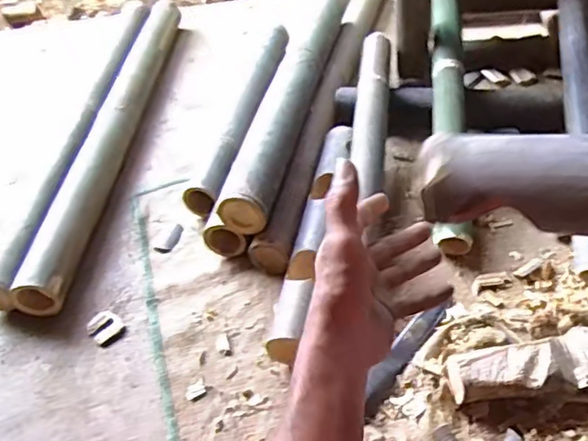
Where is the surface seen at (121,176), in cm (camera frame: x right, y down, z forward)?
(-33.4, -8.0, 122.4)

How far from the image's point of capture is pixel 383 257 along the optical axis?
1.648ft

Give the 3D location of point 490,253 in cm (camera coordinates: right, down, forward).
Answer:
(33.4, 5.7, 93.4)

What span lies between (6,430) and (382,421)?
536 mm

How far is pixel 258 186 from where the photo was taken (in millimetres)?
941

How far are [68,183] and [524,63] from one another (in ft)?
3.170

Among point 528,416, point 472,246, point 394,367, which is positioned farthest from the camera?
point 472,246

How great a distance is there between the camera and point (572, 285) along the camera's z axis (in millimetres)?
849

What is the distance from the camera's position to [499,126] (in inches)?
44.24

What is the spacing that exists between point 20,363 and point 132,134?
559 mm

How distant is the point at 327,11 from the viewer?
4.365 feet

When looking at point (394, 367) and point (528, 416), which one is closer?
point (528, 416)

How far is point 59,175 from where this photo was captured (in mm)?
1173

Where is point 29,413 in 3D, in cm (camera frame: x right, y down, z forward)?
(-37.6, 28.5, 86.2)

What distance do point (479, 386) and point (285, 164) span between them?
1.641 feet

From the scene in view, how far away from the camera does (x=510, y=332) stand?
807mm

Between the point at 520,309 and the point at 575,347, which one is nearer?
the point at 575,347

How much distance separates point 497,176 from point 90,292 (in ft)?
2.578

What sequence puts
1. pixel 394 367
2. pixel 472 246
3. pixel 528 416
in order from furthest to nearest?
pixel 472 246 → pixel 394 367 → pixel 528 416

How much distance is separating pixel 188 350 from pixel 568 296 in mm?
590

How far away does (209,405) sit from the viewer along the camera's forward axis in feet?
2.702

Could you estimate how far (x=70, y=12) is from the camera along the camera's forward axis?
2.231 m
